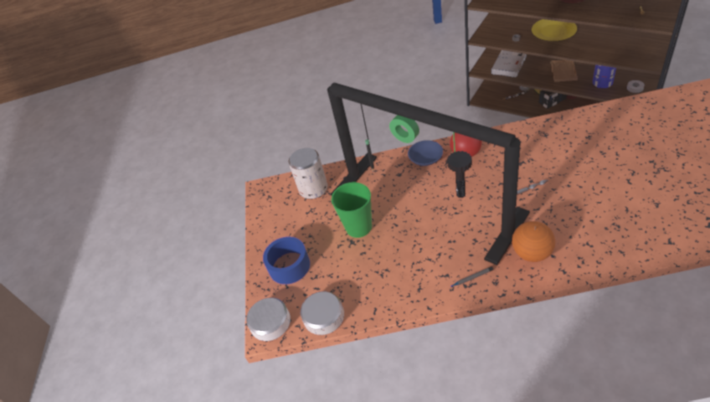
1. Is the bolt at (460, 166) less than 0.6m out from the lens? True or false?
false
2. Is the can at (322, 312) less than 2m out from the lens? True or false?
true
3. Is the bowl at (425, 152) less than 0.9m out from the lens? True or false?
false
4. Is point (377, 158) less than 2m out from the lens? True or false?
true
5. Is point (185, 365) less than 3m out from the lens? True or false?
true
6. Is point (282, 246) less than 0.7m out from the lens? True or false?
false
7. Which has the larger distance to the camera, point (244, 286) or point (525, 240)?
point (244, 286)
